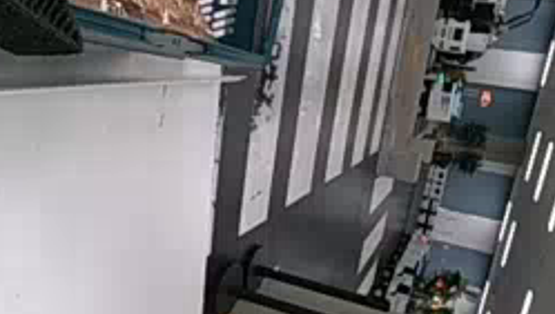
<question>What distance is the surface at [395, 119] from the camera at?
A. 10.2 ft
B. 22.1 ft</question>
<answer>B. 22.1 ft</answer>
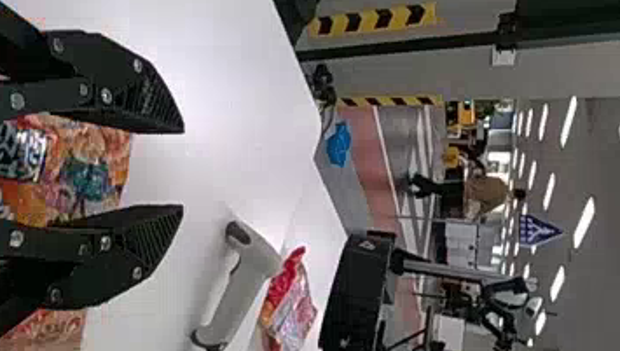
<question>What distance is the surface at [463, 91] from the camera at?
A. 14.4 ft
B. 4.7 ft
C. 2.7 ft
D. 8.2 ft</question>
<answer>D. 8.2 ft</answer>
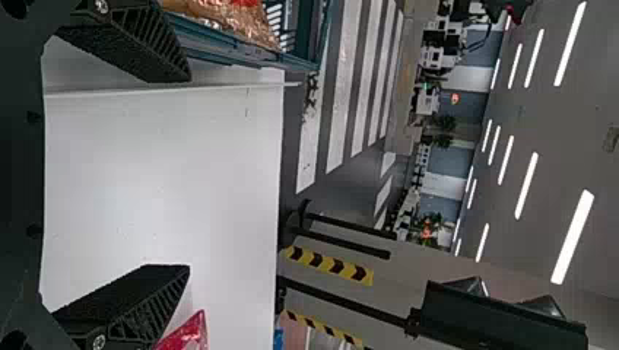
<question>What distance is the surface at [546, 318] from the camera at?
A. 5.0 ft
B. 10.3 ft</question>
<answer>A. 5.0 ft</answer>
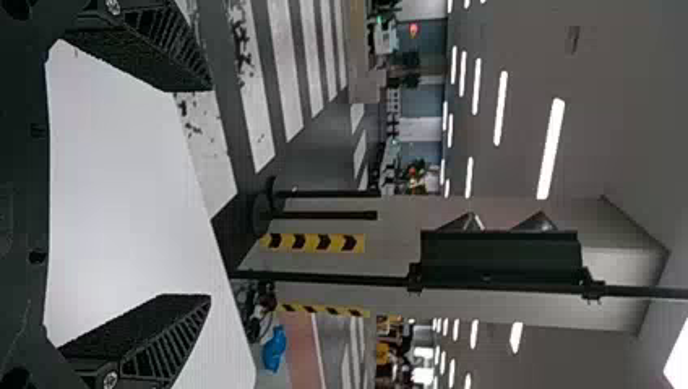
<question>What distance is the surface at [374, 290] from the camera at?
A. 8.8 ft
B. 4.5 ft</question>
<answer>A. 8.8 ft</answer>
